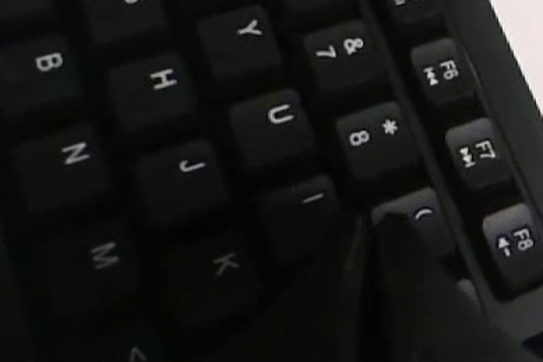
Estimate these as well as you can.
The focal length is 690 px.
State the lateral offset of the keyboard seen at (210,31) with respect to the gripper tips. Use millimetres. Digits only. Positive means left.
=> 32
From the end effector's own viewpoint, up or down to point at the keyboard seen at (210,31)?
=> up
